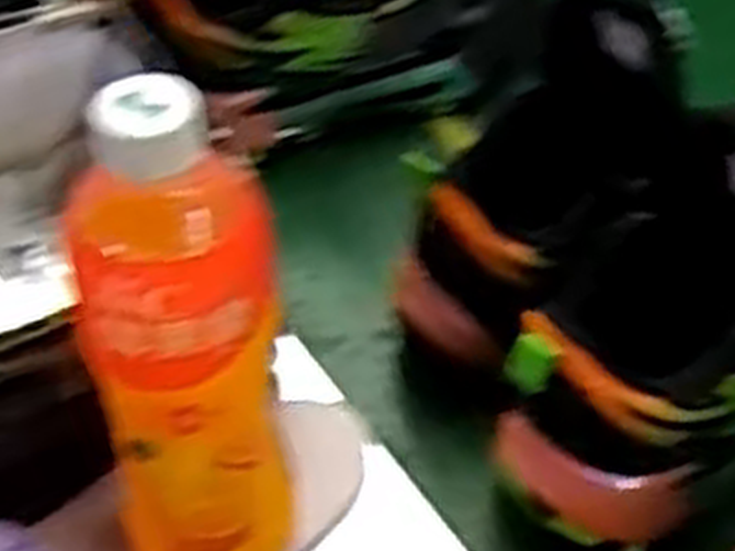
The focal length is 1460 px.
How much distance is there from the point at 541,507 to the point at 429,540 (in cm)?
4.7

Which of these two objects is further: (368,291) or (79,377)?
(368,291)

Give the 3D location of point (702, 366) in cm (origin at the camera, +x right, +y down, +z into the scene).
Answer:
(13.1, 3.6, 56.6)

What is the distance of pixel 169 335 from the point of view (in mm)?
460

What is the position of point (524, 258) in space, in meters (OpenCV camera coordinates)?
(0.068, -0.008, 0.628)

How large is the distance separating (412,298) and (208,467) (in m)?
0.179

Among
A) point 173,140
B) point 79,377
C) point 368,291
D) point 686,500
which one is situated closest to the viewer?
point 173,140

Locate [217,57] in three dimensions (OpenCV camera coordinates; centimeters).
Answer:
(-7.6, -11.1, 74.4)

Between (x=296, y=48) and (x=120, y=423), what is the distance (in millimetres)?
310

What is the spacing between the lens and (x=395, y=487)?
61.1 cm

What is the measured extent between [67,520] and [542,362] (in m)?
0.204

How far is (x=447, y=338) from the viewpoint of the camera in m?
0.672

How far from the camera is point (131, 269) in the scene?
0.452 m

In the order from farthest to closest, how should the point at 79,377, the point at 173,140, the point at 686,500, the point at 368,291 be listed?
the point at 368,291
the point at 686,500
the point at 79,377
the point at 173,140

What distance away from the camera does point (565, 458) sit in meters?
0.585

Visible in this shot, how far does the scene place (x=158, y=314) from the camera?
457 millimetres

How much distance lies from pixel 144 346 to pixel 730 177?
249 mm

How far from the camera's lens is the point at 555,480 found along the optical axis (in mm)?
586

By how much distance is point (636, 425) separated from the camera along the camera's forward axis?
1.840 feet

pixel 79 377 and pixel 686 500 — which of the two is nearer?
pixel 79 377

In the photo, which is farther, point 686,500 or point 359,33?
point 359,33

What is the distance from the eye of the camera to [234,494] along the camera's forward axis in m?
0.534

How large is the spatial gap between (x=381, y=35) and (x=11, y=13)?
0.212 metres
